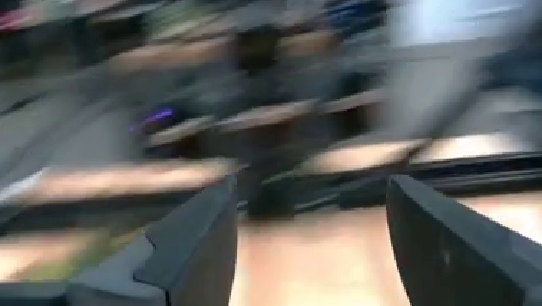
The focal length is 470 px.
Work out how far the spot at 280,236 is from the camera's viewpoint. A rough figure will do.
537 millimeters
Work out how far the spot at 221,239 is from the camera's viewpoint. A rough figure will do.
87 millimeters
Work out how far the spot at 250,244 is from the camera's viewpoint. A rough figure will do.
528 millimeters
